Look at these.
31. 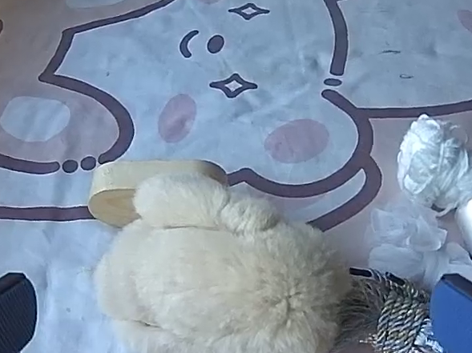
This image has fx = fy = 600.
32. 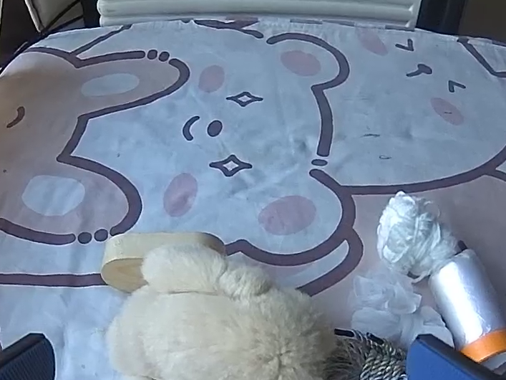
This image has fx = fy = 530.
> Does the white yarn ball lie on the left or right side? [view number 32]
right
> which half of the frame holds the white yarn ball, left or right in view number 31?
right
